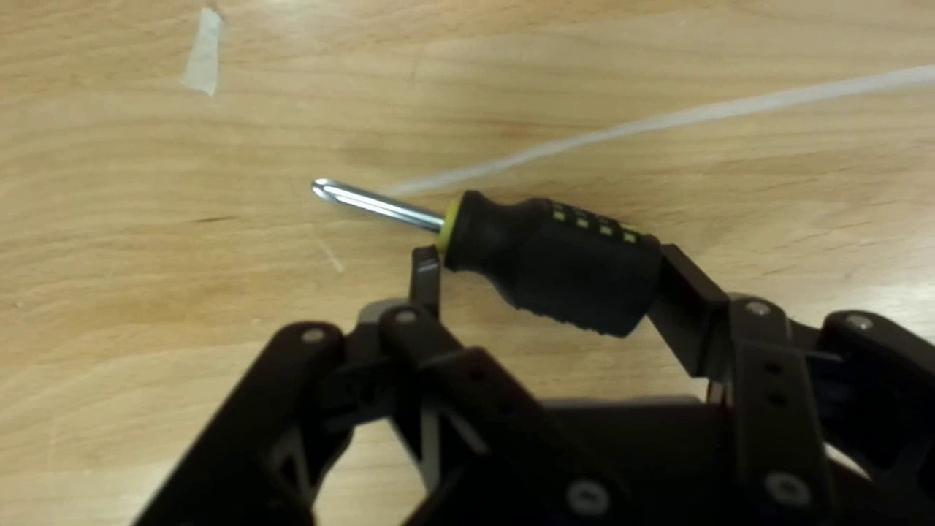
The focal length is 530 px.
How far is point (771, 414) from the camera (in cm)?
8.3
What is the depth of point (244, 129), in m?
0.157
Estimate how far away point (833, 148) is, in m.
0.156
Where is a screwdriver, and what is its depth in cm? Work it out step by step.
Location: (570, 264)
Edge pixels: (312, 184), (654, 291)
Size in pixels = √((654 − 312)² + (291 − 184)²) = 358 px
True size ≈ 10.3 cm
Distance = focal length × true size / size in pixels = 530 × 10.3 / 358 = 15.2 cm
